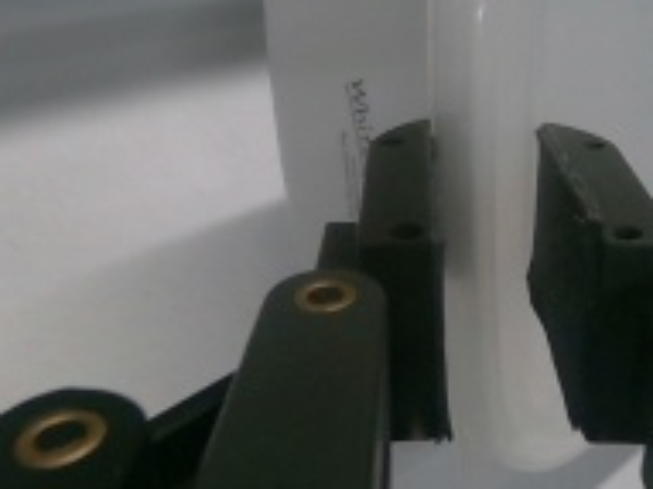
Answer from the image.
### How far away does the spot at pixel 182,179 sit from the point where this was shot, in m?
It's roughly 0.189 meters from the lens.

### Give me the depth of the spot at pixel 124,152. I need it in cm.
Estimated at 18.9 centimeters.

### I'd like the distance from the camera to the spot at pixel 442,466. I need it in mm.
164 millimeters, roughly.

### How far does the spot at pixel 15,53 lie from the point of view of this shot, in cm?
Estimated at 19.8 centimeters.

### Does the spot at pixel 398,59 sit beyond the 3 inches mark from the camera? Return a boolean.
True

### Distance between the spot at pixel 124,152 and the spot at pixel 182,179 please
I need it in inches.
Straight line: 0.6 inches.

